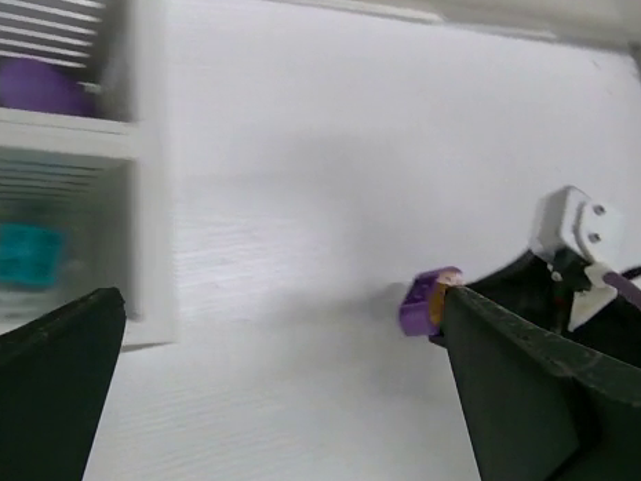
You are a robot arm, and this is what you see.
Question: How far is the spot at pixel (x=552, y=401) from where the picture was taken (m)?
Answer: Roughly 0.088 m from the viewpoint.

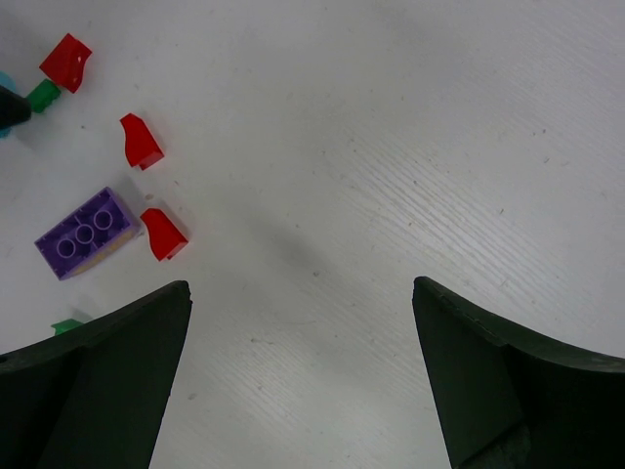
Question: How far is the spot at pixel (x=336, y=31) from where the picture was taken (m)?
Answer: Roughly 0.260 m from the viewpoint.

